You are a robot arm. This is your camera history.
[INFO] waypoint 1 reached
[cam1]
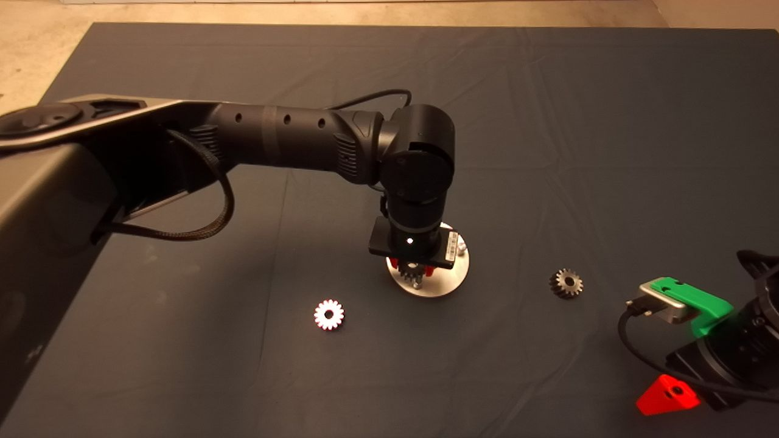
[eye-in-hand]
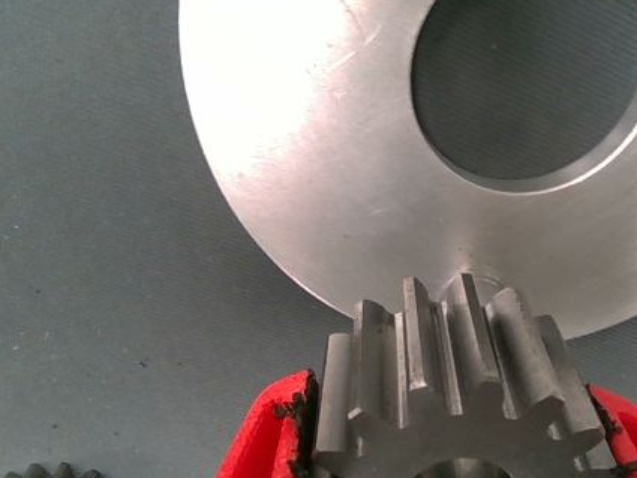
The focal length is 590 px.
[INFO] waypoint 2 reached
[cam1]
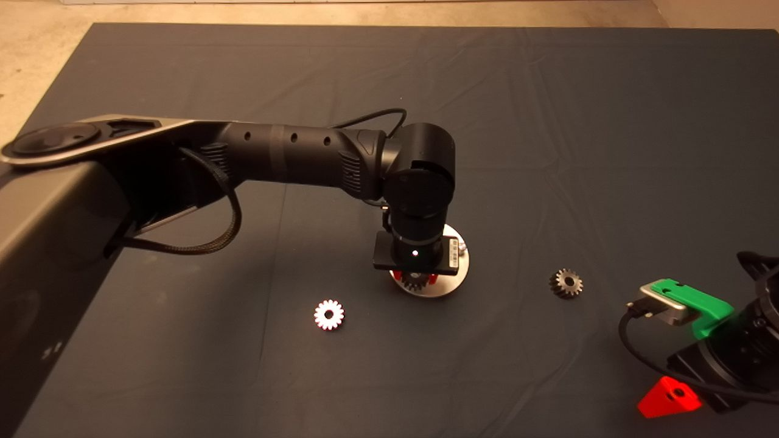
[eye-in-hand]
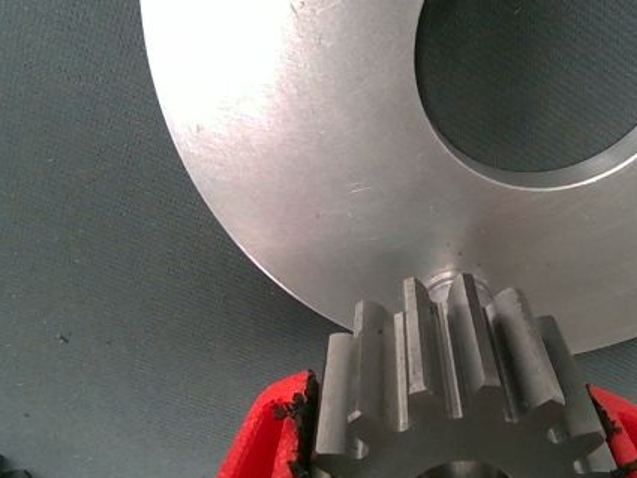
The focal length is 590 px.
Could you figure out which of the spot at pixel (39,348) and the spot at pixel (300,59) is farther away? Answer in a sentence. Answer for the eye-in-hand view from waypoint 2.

Depth comparison of the spot at pixel (39,348) and the spot at pixel (300,59): the farther is the spot at pixel (39,348).

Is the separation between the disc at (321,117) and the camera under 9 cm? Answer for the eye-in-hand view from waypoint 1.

no

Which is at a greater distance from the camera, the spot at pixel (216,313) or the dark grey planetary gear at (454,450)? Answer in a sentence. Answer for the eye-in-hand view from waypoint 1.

Measured from the camera, the farther of the spot at pixel (216,313) and the dark grey planetary gear at (454,450) is the spot at pixel (216,313).

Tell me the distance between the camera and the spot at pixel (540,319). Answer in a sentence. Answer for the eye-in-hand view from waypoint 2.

Seen from the camera, the spot at pixel (540,319) lies at a depth of 9.0 cm.

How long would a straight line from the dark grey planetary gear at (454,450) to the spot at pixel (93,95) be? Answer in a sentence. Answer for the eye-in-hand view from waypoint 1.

The actual distance between the dark grey planetary gear at (454,450) and the spot at pixel (93,95) is close to 9.7 cm.

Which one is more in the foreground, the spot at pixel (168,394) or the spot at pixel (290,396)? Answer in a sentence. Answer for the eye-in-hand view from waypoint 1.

Comparing how far the spot at pixel (168,394) and the spot at pixel (290,396) are from the camera, the nearer is the spot at pixel (290,396).

